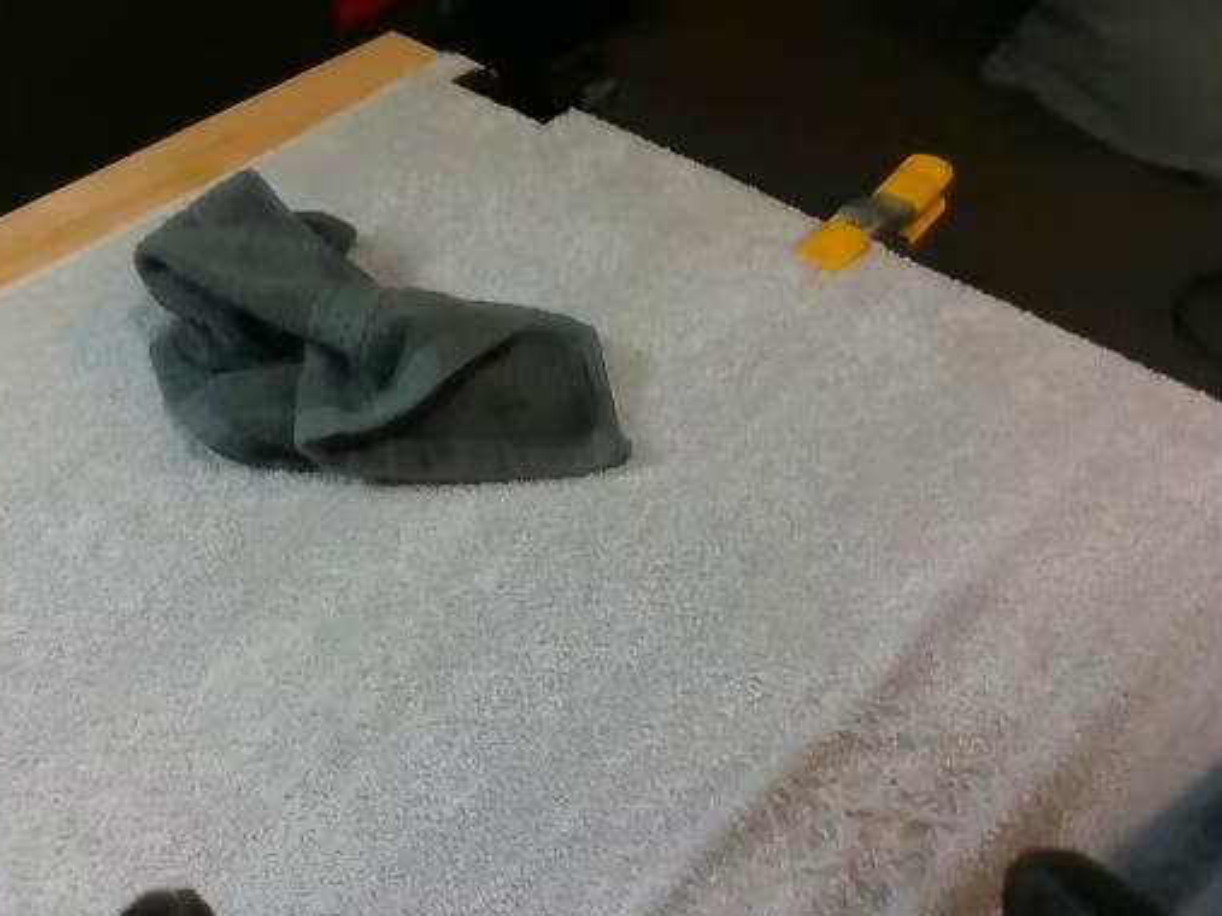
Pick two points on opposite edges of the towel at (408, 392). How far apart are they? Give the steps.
Actual size ≈ 19.4 cm
Endpoints: (137, 267), (584, 473)
Size in the image = √((584 - 137)² + (473 - 267)²) = 492 px
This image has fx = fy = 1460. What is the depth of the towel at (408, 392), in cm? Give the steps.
Distance from the camera = focal length × actual size / size in the image = 1460 × 19.4 / 492 = 57.6 cm
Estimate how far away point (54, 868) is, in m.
0.422
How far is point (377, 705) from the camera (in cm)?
47.0
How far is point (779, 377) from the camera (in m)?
0.599
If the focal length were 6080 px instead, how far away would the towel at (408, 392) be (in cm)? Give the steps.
Distance from the camera = focal length × actual size / size in the image = 6080 × 19.4 / 492 = 239.7 cm
